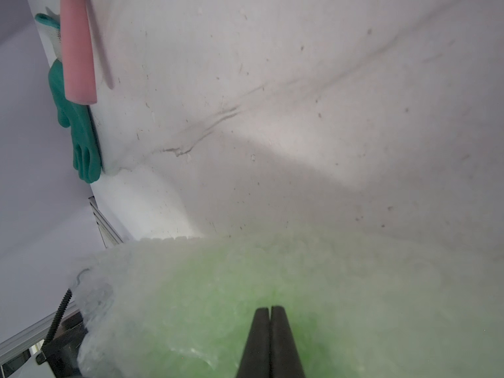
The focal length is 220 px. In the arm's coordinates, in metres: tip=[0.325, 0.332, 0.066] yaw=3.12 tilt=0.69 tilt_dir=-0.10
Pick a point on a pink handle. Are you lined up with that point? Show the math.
Pink handle: pixel (78, 73)
Where the gripper would land, going straight down: (321, 260)
Offset right in the picture ≈ -0.249 m
Offset up in the picture ≈ 0.098 m
Picture right, in the arm's axes = (cos(yaw), sin(yaw)) = (cos(3.12), sin(3.12)) = (-1.000, 0.022)
Picture up, in the arm's axes = (-sin(yaw), cos(yaw)) = (-0.022, -1.000)
Move = offset right · picture right + offset up · picture up = -0.249 · (-1.000, 0.022) + 0.098 · (-0.022, -1.000) = (0.247, -0.103) m
New position = tip + move = (0.325, 0.332) + (0.247, -0.103) = (0.572, 0.229) m
Length of the move = √(0.247² + (-0.103)²) = 0.268 m
Lined up (within 0.02 m)? 0.268 ≥ 0.02, so no
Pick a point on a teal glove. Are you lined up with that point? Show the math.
Teal glove: pixel (74, 117)
Where the gripper would land, going straight down: (321, 260)
Offset right in the picture ≈ -0.403 m
Offset up in the picture ≈ 0.047 m
Picture right, in the arm's axes = (cos(yaw), sin(yaw)) = (cos(3.12), sin(3.12)) = (-1.000, 0.022)
Picture up, in the arm's axes = (-sin(yaw), cos(yaw)) = (-0.022, -1.000)
Move = offset right · picture right + offset up · picture up = -0.403 · (-1.000, 0.022) + 0.047 · (-0.022, -1.000) = (0.402, -0.056) m
New position = tip + move = (0.325, 0.332) + (0.402, -0.056) = (0.727, 0.276) m
Length of the move = √(0.402² + (-0.056)²) = 0.406 m
Lined up (within 0.02 m)? 0.406 ≥ 0.02, so no
